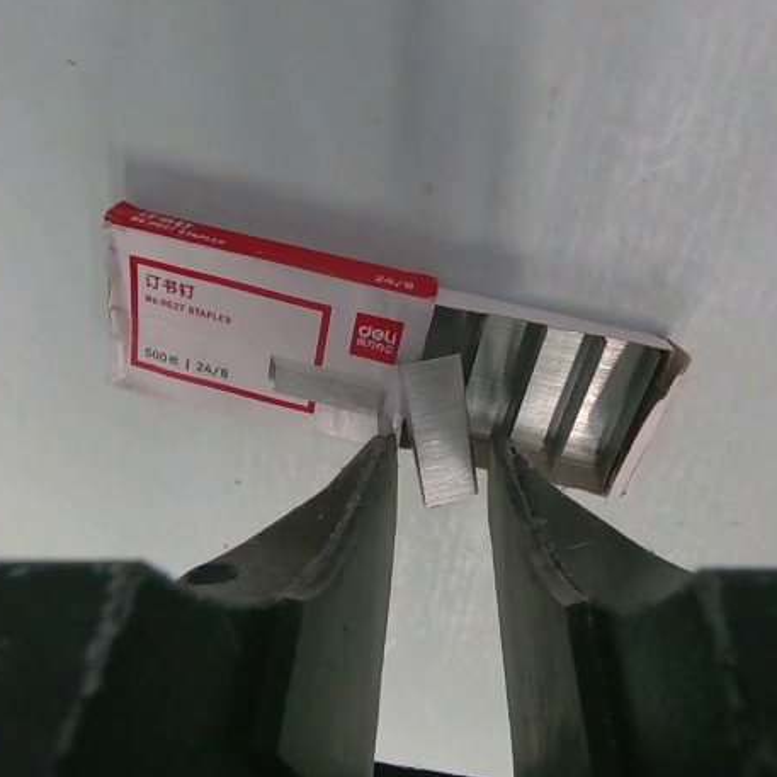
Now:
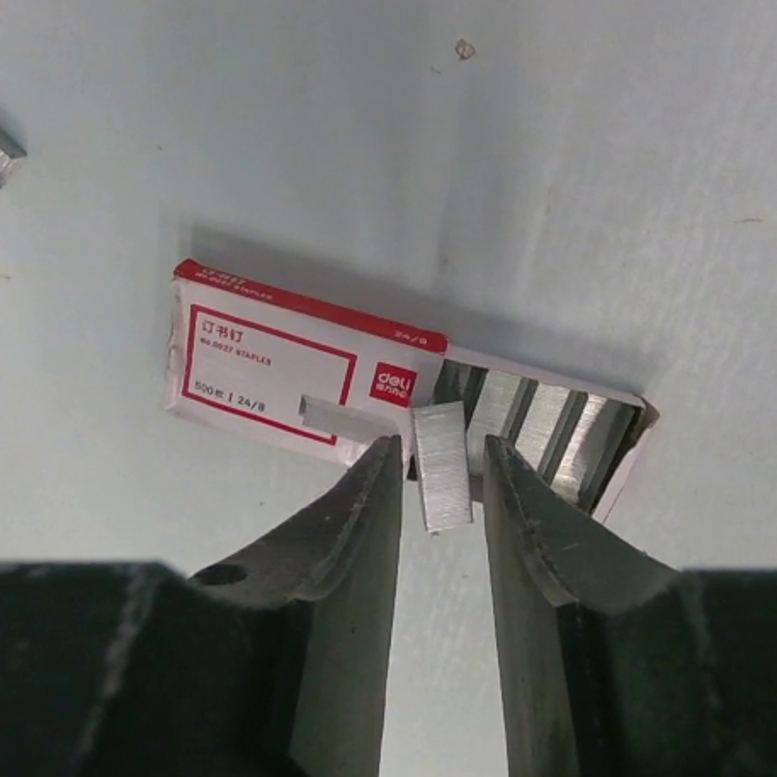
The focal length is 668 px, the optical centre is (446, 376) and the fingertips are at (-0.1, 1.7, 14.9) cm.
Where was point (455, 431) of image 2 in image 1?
[452, 389]
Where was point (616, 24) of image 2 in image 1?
out of view
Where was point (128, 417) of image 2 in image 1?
[74, 393]
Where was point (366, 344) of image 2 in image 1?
[341, 292]
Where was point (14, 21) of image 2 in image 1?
out of view
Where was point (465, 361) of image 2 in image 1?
[459, 306]
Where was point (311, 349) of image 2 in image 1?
[277, 302]
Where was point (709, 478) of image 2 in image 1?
[746, 428]
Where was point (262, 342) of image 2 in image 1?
[219, 297]
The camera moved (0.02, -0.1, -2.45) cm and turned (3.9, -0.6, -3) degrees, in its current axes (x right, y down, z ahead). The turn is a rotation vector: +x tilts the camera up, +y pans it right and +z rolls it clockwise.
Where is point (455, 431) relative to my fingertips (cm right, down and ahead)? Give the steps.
Match in image 1: (452, 389)
Lens distortion: small
With the camera's turn undone = (452, 389) rotated by (-3.9, 0.6, 3) degrees = (457, 435)
Shift in y = 435 - 431 = 4 px, too small to triangulate
Depth by eye ≈ 16.7 cm
Right of the camera = (x - centre x) × depth / focal length = (455 - 446) × 16.7 / 668 = 0.2 cm
Down from the camera = (y - centre y) × depth / focal length = (431 - 376) × 16.7 / 668 = 1.4 cm
Offset = (right, down, depth) - fingertips = (0.2, 1.4, 16.7) - (-0.1, 1.7, 14.9) = (0.3, -0.3, 1.8) cm
Between the fingers? maybe
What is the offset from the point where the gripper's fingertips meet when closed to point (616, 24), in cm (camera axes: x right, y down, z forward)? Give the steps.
Match in image 1: out of view, so can't triangulate
Depth by eye ≈ 13.5 cm
Right of the camera = (x - centre x) × depth / focal length = (616 - 446) × 13.5 / 668 = 3.4 cm
Down from the camera = (y - centre y) × depth / focal length = (24 - 376) × 13.5 / 668 = -7.1 cm
Offset = (right, down, depth) - fingertips = (3.4, -7.1, 13.5) - (-0.1, 1.7, 14.9) = (3.5, -8.8, -1.4) cm
Between the fingers? no
